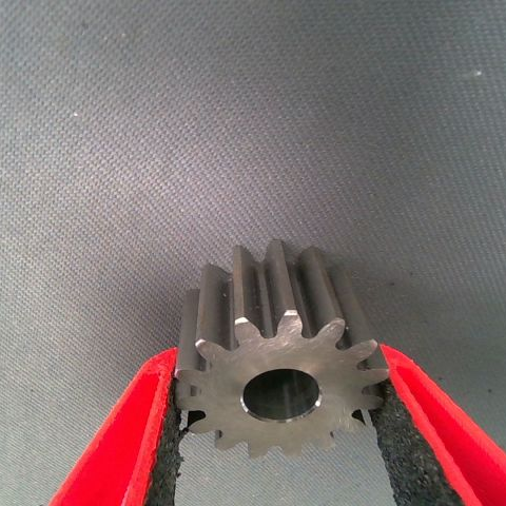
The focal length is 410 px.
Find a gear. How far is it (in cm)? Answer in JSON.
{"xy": [263, 395], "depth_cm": 8.6}
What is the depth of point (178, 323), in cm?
10.1
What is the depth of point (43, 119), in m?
0.075
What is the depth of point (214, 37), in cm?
6.9
